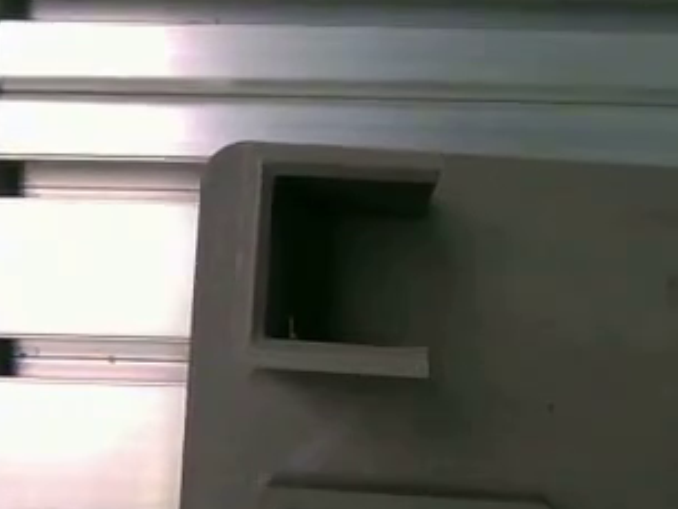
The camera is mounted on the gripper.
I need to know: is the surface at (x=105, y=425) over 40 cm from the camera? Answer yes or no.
No.
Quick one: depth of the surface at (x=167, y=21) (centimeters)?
20.3 cm or so.
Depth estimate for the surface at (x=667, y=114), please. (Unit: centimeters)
Approximately 19.7 cm.
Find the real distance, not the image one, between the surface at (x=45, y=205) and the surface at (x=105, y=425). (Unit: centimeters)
Straight line: 5.1 cm.
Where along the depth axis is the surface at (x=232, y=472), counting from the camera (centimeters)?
Estimated at 18.2 cm.
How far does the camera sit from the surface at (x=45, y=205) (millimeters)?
It's about 197 mm away.
